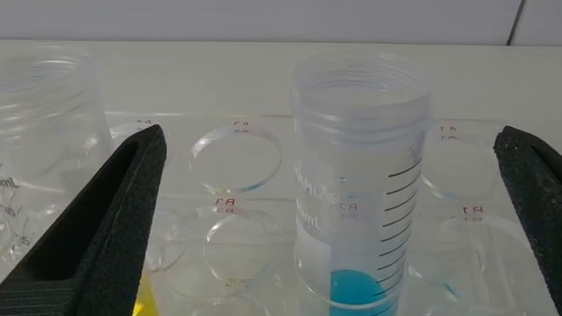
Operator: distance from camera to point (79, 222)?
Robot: 3.5 inches
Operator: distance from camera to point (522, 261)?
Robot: 7.9 inches
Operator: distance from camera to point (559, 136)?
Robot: 10.2 inches
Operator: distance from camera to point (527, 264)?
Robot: 7.9 inches
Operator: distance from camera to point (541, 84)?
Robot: 11.5 inches
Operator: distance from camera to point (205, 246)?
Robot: 8.4 inches
